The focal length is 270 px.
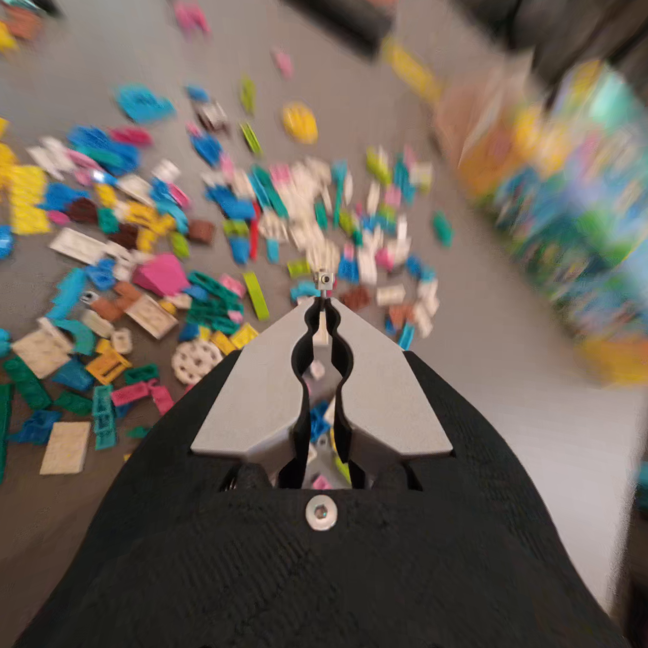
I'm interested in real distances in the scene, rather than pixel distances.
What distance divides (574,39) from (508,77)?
3.16 m

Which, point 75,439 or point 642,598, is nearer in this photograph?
point 75,439

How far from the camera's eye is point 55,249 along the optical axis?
0.539 ft

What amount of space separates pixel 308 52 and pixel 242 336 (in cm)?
30.5

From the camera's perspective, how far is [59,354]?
150 mm

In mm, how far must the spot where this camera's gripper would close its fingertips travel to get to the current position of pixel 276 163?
151

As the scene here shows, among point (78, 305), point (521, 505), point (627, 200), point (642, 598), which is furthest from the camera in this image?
point (642, 598)

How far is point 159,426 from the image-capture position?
70 mm

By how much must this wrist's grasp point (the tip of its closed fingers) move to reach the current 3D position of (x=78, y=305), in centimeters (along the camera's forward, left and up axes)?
(1.0, 14.8, -0.2)

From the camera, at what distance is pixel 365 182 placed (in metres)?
0.25

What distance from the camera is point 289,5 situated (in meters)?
0.29

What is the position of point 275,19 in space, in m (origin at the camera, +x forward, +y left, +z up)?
(0.279, 0.049, 0.312)

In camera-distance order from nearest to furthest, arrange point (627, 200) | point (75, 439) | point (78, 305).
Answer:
point (75, 439) < point (78, 305) < point (627, 200)

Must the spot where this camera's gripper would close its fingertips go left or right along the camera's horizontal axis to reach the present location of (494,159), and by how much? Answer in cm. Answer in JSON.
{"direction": "right", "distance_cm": 15.7}

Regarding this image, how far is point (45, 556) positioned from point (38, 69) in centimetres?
31.5

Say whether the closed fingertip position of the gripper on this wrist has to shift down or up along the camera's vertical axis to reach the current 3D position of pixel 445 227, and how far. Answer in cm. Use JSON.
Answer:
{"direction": "up", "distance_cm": 7.6}

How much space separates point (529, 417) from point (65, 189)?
38.1 cm

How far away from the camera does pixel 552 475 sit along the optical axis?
21.9 centimetres

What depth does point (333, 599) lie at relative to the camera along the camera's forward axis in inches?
1.59

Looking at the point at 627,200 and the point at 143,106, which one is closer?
the point at 143,106

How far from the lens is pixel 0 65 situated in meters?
0.19

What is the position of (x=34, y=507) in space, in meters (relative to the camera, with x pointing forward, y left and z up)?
(0.133, 0.142, -0.090)

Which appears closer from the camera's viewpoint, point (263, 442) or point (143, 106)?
point (263, 442)

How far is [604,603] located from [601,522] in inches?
2.05

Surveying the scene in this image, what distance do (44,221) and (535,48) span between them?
303.7 cm

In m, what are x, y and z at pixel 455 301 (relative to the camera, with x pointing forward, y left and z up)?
(0.242, -0.117, 0.020)

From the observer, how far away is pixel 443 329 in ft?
0.76
